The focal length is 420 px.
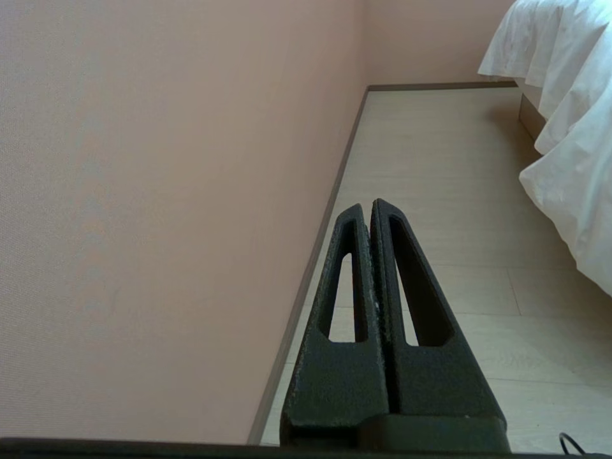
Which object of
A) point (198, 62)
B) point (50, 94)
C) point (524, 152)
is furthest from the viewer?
point (524, 152)

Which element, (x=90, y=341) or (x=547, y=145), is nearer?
(x=90, y=341)

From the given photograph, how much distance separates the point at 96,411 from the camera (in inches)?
15.29

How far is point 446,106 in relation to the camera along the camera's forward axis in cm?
243.7

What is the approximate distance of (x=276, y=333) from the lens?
92.2 centimetres

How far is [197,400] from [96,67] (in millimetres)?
430

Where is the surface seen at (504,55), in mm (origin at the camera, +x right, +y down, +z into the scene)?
(980, -857, 1983)

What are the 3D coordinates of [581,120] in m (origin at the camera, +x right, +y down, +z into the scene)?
(0.483, -0.191, 0.695)

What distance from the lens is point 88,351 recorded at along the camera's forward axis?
1.239 feet

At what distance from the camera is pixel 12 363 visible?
306 mm

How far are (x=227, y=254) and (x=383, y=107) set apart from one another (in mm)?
2107

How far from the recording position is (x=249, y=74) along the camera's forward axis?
738mm

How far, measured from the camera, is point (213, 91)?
1.995 feet

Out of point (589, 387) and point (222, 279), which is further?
point (589, 387)

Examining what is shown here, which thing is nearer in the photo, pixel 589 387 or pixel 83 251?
pixel 83 251

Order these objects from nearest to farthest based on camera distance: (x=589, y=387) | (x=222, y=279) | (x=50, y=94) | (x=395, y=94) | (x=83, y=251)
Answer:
1. (x=50, y=94)
2. (x=83, y=251)
3. (x=222, y=279)
4. (x=589, y=387)
5. (x=395, y=94)

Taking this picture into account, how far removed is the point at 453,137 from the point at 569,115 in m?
1.313

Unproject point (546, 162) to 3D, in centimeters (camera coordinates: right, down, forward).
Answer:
(46.1, -12.8, 76.4)

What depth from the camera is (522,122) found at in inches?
80.91

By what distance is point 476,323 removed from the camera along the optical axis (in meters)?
0.973

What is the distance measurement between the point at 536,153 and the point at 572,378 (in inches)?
47.59

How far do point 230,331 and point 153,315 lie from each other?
222 millimetres

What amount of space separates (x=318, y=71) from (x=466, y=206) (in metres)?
0.691
